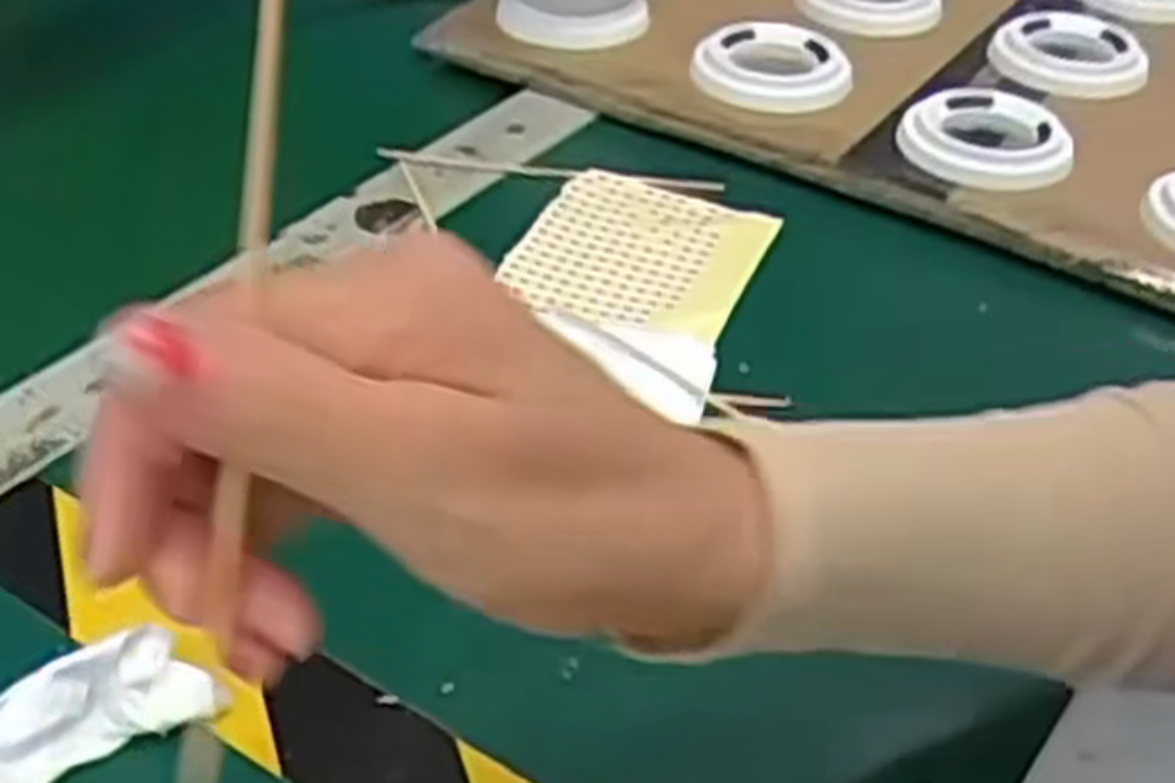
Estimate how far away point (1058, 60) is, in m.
0.68
